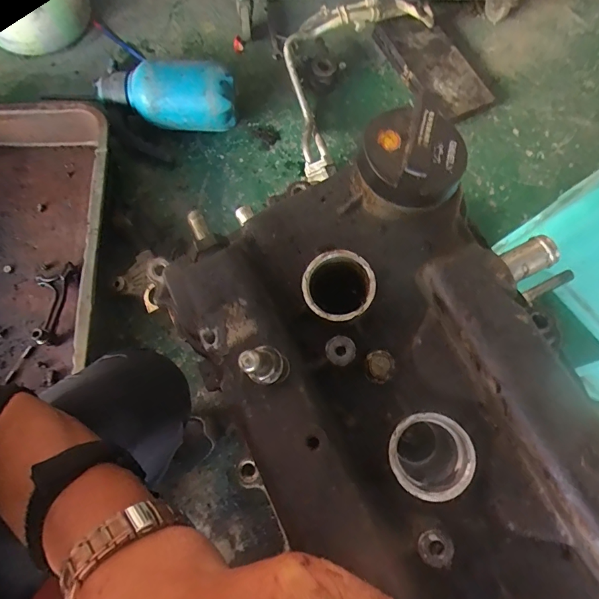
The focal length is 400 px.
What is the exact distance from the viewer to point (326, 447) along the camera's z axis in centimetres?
16.3

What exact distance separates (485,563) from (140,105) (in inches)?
36.22

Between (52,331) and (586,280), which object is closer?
(586,280)

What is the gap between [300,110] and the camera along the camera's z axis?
0.885 m

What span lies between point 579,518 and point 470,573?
0.054 m

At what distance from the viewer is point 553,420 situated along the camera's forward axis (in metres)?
0.163

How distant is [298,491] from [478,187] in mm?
901

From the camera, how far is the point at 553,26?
3.359 feet

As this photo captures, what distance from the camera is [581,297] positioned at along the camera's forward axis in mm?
660

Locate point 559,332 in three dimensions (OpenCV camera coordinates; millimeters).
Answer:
(525, 66, 806)

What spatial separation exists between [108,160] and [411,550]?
79.6 cm

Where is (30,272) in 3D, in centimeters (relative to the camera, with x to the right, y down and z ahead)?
(-51.2, -5.1, 76.0)

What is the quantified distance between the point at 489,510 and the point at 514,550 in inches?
0.79

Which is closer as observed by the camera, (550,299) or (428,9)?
(550,299)

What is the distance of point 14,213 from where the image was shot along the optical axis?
805mm

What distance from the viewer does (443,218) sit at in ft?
0.705

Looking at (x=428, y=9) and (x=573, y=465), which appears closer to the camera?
(x=573, y=465)

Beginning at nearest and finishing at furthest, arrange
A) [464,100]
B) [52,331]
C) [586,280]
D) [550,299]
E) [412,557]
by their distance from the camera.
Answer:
[412,557] < [586,280] < [52,331] < [550,299] < [464,100]

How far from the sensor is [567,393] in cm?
17.0

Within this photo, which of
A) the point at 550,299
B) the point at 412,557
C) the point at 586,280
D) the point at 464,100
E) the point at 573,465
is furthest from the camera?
the point at 464,100

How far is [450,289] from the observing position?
0.181 meters

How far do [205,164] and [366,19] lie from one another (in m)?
0.489

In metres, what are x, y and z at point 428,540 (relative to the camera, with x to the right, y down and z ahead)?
(0.051, 0.096, 0.159)
